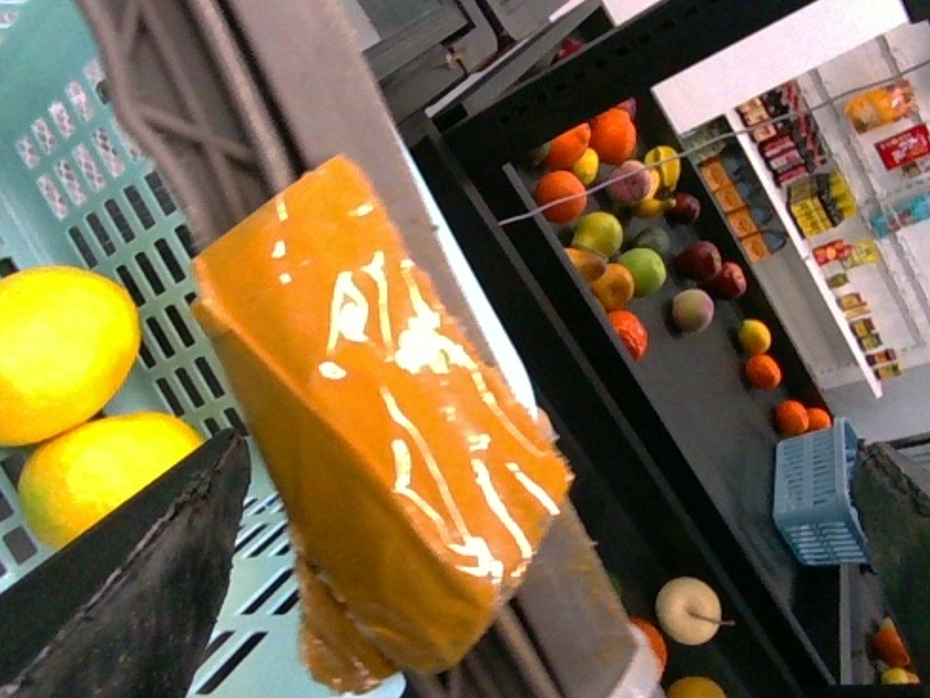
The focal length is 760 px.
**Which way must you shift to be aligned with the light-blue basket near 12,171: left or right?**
Left.

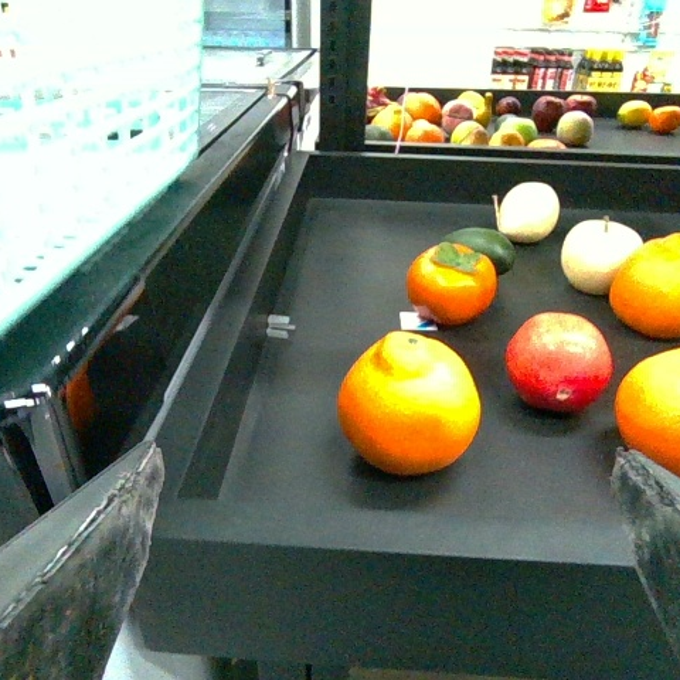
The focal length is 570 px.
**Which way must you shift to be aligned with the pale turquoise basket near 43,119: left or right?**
Left.

